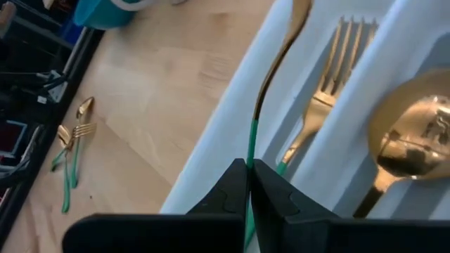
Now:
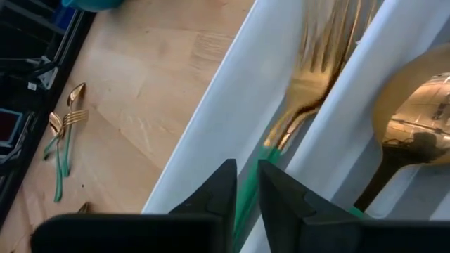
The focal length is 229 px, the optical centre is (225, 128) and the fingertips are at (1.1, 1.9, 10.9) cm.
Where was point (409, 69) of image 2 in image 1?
[400, 92]
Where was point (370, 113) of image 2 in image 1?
[366, 131]
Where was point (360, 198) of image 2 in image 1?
[359, 208]
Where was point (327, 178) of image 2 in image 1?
[328, 190]
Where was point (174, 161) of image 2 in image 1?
[187, 173]
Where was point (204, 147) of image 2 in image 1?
[216, 163]
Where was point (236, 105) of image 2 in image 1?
[246, 123]
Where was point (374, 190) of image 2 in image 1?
[371, 200]
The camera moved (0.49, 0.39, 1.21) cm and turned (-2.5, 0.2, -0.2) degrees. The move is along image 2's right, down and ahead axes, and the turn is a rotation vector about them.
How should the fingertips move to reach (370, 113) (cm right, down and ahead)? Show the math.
Same point in image 1: (366, 131)
Lens distortion: small
Without the rotation = (366, 131) rotated by (2.5, -0.2, 0.2) degrees = (365, 121)
Shift in y = 121 - 113 = 8 px, too small to triangulate
Depth ~ 11.1 cm
Right of the camera = (x - centre x) * depth / focal length = (370 - 225) * 11.1 / 229 = 7.0 cm
Down from the camera = (y - centre y) * depth / focal length = (113 - 128) * 11.1 / 229 = -0.7 cm
From the fingertips = (right, down, depth) - fingertips = (7.0, -0.7, 11.1) - (1.1, 1.9, 10.9) = (5.9, -2.6, 0.2) cm
Between the fingers? no
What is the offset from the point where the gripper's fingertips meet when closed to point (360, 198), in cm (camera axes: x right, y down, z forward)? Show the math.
Same point in image 1: (359, 208)
Lens distortion: small
Without the rotation = (359, 208) rotated by (2.5, -0.2, 0.2) degrees = (356, 197)
Shift in x = 356 - 360 = -4 px, too small to triangulate
Depth ~ 10.8 cm
Right of the camera = (x - centre x) * depth / focal length = (360 - 225) * 10.8 / 229 = 6.4 cm
Down from the camera = (y - centre y) * depth / focal length = (198 - 128) * 10.8 / 229 = 3.3 cm
From the fingertips = (right, down, depth) - fingertips = (6.4, 3.3, 10.8) - (1.1, 1.9, 10.9) = (5.3, 1.4, -0.1) cm
Between the fingers? no
